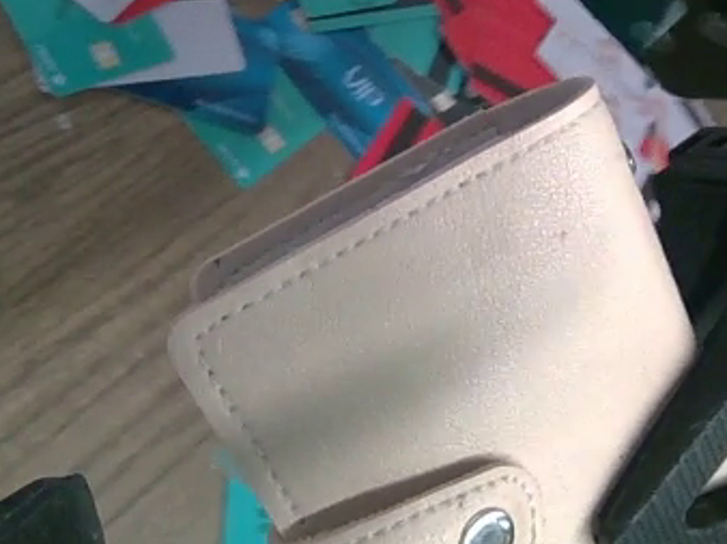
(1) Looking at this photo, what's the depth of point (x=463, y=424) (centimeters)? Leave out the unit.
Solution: 13.0
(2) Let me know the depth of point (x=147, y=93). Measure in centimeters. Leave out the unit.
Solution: 35.6
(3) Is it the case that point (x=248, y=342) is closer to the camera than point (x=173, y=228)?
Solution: yes
